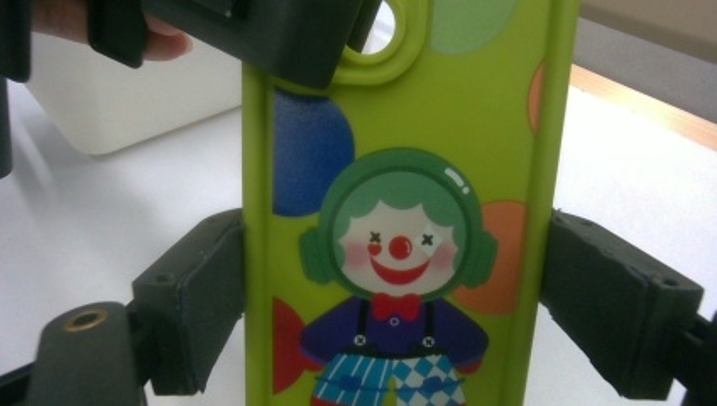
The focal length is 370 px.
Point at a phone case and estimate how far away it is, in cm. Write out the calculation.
Pixel: (401, 159)
Endpoints: (244, 203), (550, 203)
Span in pixels = 550 − 244 = 306 px
True span ≈ 6.6 cm
Depth = focal length × true span ÷ span in pixels = 370 × 6.6 ÷ 306 = 8.0 cm
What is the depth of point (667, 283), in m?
0.060
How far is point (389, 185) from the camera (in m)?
0.080
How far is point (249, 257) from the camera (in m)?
0.080
